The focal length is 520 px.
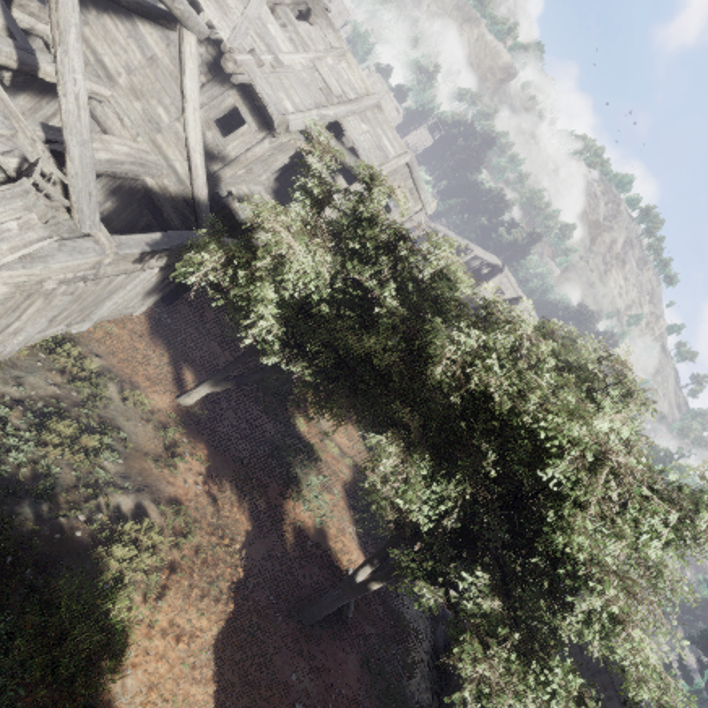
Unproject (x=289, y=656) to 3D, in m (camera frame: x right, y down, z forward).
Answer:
(-1.22, 5.83, 10.32)

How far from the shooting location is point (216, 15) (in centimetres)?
1539

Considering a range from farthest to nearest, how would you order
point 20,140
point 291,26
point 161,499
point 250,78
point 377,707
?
point 291,26
point 250,78
point 377,707
point 161,499
point 20,140

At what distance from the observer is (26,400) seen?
33.5 ft

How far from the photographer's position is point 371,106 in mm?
19454

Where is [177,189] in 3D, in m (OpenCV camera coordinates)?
(-4.52, -4.28, 13.51)

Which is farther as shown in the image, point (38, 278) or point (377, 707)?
point (377, 707)

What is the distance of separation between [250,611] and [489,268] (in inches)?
1467

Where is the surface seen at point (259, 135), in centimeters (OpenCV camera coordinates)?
(-300, -699, 1652)

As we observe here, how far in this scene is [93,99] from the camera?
13.2 m

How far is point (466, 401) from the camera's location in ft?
32.1

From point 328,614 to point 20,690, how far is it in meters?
6.49

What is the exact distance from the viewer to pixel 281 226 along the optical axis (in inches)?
384

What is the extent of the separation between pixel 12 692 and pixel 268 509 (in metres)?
6.61

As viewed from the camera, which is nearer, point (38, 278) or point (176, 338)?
point (38, 278)

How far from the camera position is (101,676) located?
7.36 metres

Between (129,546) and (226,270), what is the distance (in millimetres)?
5227

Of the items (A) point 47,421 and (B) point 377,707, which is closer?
(A) point 47,421

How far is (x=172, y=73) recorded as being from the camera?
13.0 metres

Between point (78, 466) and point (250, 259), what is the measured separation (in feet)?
16.1

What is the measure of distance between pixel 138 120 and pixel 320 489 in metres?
11.2

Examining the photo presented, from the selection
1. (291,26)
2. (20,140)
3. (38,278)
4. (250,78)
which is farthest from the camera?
(291,26)

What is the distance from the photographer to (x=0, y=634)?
23.3 ft
